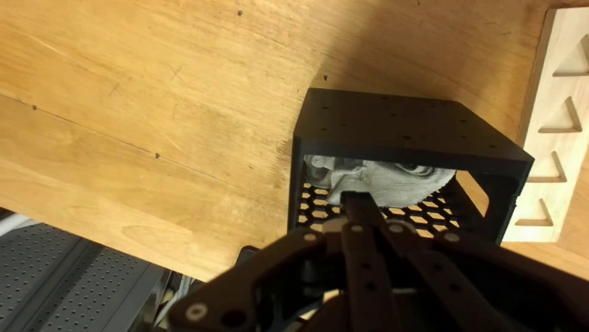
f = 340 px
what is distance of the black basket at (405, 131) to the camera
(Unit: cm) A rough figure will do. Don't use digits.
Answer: Twenty-one centimetres.
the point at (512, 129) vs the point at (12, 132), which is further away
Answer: The point at (12, 132).
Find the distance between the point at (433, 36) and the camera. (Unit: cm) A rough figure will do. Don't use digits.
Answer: Twenty-eight centimetres.
